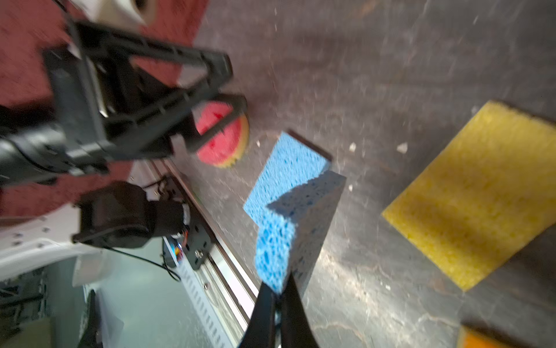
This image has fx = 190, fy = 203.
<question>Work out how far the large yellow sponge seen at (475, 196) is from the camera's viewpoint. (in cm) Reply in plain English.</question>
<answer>From the viewpoint of this photo, the large yellow sponge seen at (475, 196) is 15.2 centimetres away.</answer>
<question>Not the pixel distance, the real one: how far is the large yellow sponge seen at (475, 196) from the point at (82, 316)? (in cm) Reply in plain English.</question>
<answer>Going straight from the large yellow sponge seen at (475, 196) to the point at (82, 316) covers 92.3 centimetres.</answer>
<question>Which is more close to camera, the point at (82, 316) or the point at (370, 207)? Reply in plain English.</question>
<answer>Weighing the point at (82, 316) against the point at (370, 207) for camera distance, the nearer is the point at (370, 207).</answer>
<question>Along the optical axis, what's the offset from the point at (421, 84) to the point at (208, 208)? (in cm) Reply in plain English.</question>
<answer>The camera's distance to the point at (208, 208) is greater than its distance to the point at (421, 84) by 16.2 centimetres.</answer>
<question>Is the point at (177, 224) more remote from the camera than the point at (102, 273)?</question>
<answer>Nope.</answer>
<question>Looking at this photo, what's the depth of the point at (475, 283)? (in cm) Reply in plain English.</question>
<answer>The point at (475, 283) lies at roughly 14.5 centimetres from the camera.</answer>
